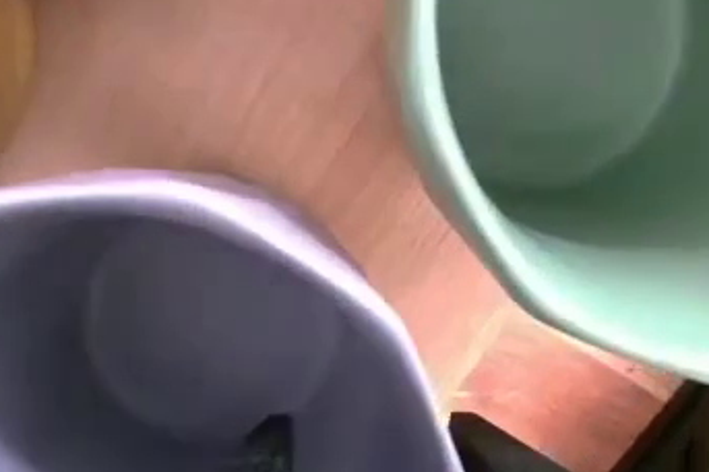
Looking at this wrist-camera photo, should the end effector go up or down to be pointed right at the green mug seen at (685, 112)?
up
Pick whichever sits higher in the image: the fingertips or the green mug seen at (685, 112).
the green mug seen at (685, 112)
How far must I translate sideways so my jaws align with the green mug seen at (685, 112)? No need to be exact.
right: 3 inches
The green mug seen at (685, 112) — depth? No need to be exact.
roughly 6 inches
